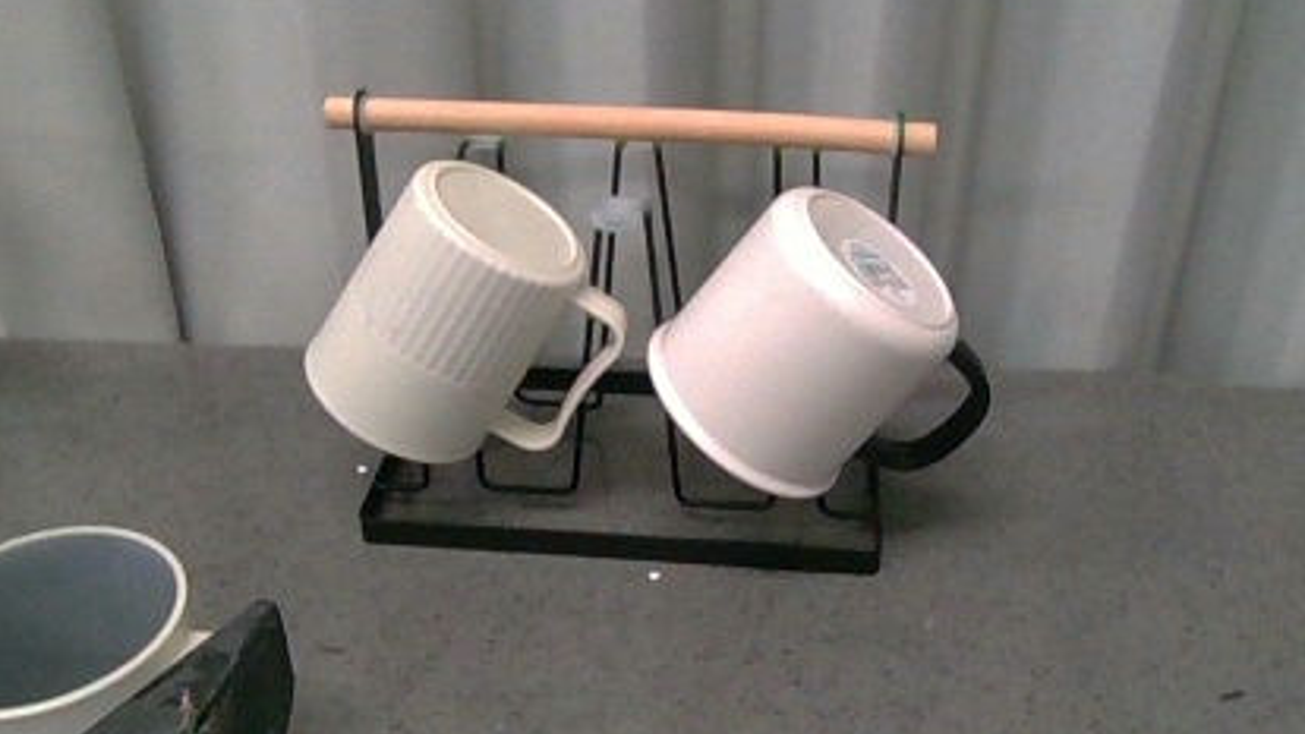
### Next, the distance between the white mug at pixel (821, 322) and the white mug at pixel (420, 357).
6.0 inches

